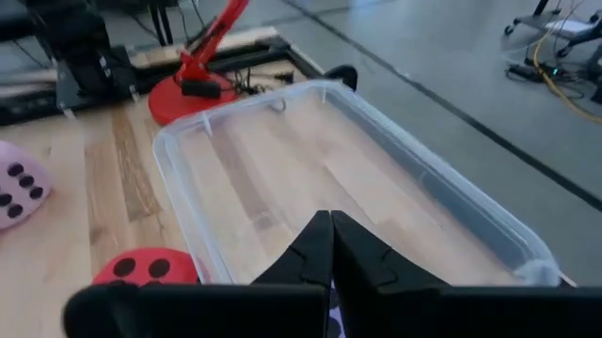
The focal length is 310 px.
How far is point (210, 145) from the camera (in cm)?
47.0
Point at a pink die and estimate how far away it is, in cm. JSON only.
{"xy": [23, 175], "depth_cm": 35.8}
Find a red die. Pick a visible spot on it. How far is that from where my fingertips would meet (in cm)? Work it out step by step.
Where the fingertips would meet: pixel (331, 222), depth ~ 10.9 cm
Red die: pixel (153, 266), depth ~ 24.9 cm
Forward = object depth - fingertip depth = 24.9 - 10.9 = 14.0 cm
Right of the fingertips ~ -13.1 cm
Down from the fingertips ~ 6.0 cm
Total distance = sqrt(forward**2 + right**2 + down**2) = sqrt(14.0**2 + (-13.1)**2 + 6.0**2) = 20.1 cm
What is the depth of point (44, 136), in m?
0.48
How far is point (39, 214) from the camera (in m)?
0.38
